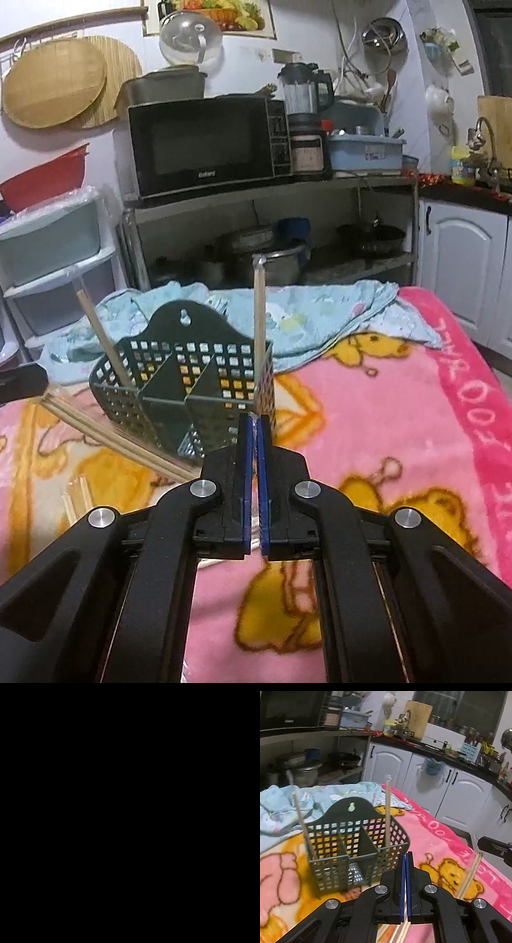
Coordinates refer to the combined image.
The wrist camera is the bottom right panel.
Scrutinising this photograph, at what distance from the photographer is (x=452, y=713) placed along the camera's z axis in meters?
1.55

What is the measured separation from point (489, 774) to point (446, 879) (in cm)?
161.9

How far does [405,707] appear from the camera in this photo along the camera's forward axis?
1.55 meters

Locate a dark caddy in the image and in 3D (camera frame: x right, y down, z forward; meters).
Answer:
[355,848], at (-0.064, 0.064, 0.315)

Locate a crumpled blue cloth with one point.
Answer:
(261, 810)

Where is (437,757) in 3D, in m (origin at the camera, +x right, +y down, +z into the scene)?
(0.442, -0.533, 1.263)

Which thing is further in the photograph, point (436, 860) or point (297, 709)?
point (297, 709)

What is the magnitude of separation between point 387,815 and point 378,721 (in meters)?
1.67

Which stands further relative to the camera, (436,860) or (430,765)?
(430,765)

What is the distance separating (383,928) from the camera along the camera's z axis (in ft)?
0.72

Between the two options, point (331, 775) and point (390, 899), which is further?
point (331, 775)

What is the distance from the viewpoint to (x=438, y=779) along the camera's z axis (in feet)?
4.42

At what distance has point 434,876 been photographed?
35.2 cm

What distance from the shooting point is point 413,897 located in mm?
70

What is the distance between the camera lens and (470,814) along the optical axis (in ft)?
4.60

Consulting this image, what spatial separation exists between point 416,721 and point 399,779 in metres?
0.83

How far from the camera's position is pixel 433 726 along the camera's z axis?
5.273 ft

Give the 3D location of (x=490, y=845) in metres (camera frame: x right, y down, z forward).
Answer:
(0.137, 0.037, 0.169)

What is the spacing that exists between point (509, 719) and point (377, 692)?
163.3cm
